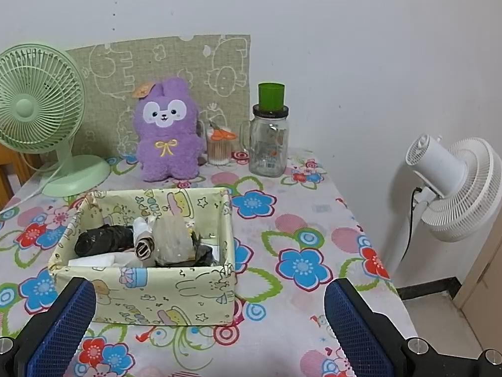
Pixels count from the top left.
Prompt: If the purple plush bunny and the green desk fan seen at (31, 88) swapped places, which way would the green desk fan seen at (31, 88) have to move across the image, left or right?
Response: right

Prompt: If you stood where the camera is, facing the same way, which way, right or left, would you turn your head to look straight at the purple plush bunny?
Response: left

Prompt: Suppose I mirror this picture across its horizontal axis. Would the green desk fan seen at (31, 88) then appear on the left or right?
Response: left

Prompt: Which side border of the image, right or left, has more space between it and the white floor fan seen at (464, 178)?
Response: left

